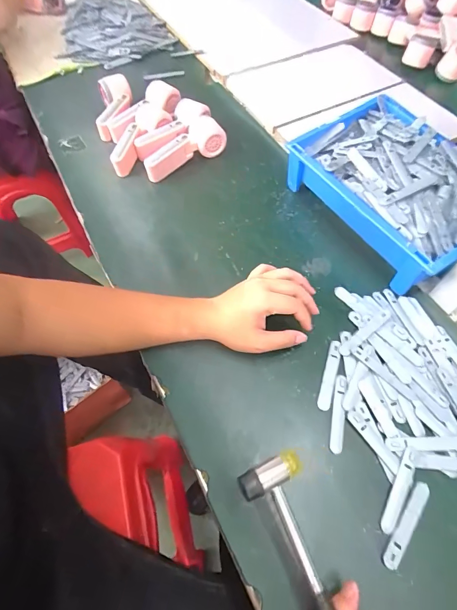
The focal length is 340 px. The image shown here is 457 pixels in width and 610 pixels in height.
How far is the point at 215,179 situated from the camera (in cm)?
65.5

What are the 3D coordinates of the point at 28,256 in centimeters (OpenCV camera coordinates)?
(-29.6, -7.2, 50.7)

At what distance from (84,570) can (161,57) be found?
1063 mm

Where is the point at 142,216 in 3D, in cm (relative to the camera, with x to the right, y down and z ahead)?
(-14.9, -15.3, 59.2)

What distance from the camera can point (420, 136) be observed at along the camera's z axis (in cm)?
54.2

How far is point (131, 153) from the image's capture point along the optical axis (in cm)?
65.6

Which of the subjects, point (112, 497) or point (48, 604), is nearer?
point (48, 604)

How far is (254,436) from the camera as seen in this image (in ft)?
1.354

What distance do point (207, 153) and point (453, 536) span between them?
68.6 centimetres

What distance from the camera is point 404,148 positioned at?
0.535 metres

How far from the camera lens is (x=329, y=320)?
494mm

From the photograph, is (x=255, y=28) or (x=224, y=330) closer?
(x=224, y=330)

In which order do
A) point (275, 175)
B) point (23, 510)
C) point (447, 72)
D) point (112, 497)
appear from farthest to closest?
point (447, 72)
point (275, 175)
point (112, 497)
point (23, 510)

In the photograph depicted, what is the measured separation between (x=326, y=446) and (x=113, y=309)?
0.308m

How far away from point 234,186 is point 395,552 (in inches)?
22.97

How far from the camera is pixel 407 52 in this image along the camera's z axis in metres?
0.810

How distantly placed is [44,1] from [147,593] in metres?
1.451

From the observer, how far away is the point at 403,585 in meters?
0.345

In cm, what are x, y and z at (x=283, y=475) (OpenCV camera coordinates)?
(5.1, 15.8, 31.8)

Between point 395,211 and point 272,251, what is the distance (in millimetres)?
186

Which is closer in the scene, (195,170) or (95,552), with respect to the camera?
(95,552)

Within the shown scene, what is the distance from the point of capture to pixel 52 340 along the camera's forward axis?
39.5 centimetres

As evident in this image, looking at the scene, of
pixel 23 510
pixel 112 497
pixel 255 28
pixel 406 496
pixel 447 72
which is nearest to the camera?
pixel 23 510
